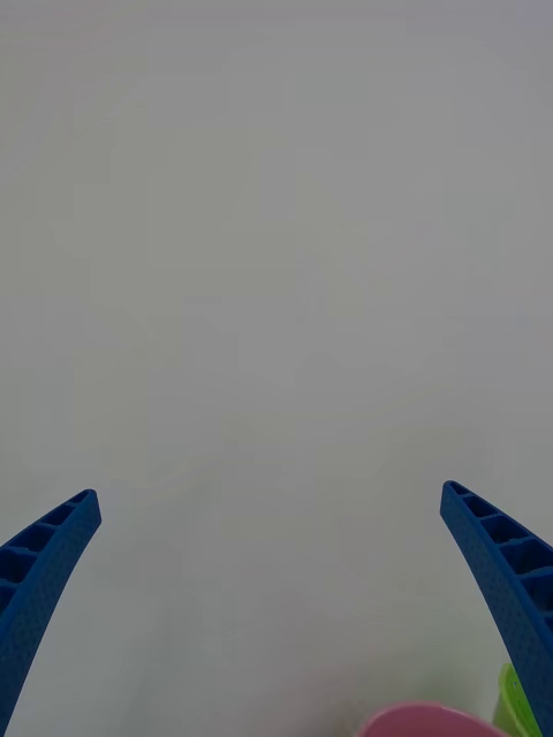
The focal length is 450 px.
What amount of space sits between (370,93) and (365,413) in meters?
0.268

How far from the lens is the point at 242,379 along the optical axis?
336mm

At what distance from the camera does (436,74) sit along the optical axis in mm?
398

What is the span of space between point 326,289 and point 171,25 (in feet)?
0.747

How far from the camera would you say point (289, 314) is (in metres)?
0.349

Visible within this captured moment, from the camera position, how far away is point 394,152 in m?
0.379

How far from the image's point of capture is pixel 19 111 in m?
0.301

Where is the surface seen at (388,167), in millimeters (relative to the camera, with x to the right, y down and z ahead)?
(95, -170, 376)

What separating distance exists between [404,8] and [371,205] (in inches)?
7.43

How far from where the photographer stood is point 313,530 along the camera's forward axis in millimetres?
360

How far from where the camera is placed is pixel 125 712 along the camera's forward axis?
308mm

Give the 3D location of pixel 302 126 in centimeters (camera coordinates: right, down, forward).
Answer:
(2.2, -19.4, 35.6)

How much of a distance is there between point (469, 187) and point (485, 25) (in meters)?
0.161

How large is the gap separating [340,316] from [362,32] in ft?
0.808

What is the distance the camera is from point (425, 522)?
1.339 ft

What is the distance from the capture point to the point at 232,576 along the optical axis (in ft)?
1.095

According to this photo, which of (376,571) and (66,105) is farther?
(376,571)

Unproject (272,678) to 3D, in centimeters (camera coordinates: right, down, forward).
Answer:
(-0.2, 24.5, 35.7)

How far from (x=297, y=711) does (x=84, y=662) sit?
0.179 m

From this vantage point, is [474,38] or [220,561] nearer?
[220,561]
